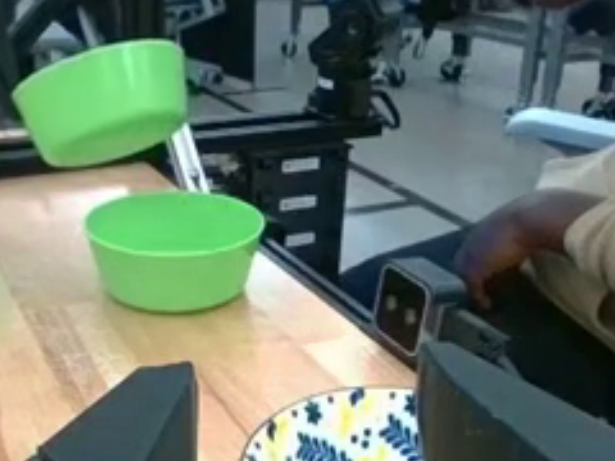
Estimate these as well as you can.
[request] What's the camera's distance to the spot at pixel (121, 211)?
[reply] Approx. 576 mm.
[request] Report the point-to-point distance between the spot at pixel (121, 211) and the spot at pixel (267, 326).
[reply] Approx. 144 mm.
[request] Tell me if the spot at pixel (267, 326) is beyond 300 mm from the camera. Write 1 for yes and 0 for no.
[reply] 1
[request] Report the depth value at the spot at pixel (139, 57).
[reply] Approx. 480 mm.
